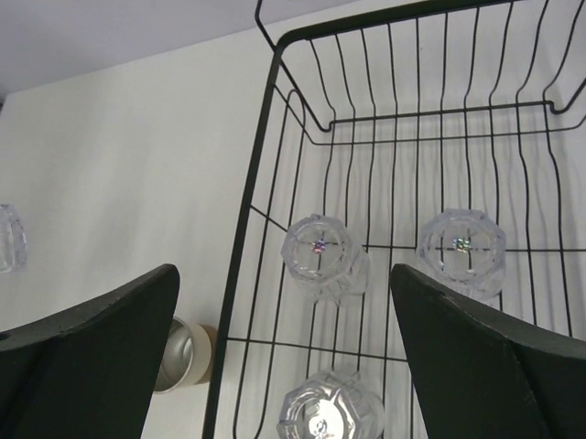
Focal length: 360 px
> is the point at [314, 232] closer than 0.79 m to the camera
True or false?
true
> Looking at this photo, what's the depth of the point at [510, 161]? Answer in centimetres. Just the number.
39.4
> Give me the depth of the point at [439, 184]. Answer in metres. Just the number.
0.414
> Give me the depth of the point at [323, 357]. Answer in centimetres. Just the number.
39.4
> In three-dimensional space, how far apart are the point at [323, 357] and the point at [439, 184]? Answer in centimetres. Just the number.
23.7
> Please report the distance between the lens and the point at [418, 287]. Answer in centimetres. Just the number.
11.6
